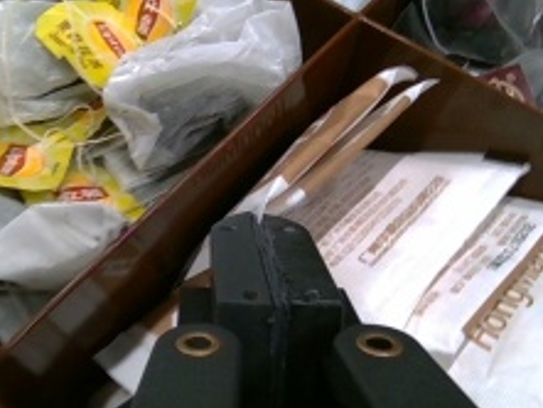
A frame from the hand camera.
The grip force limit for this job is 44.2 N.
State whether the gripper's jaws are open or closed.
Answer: The gripper's jaws are closed together.
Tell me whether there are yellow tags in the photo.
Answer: Yes, there are several yellow tags in the photo.
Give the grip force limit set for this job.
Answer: The grip force limit is 44.2 N.
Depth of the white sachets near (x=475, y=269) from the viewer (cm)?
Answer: 12.4cm
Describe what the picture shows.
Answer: A black gripper reaches into a brown divided box holding tea bags with yellow tags on one side and white paper packets with brown print on the other.
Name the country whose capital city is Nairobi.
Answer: Nairobi is the capital of Kenya.
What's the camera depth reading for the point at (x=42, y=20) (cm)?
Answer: 13.3cm
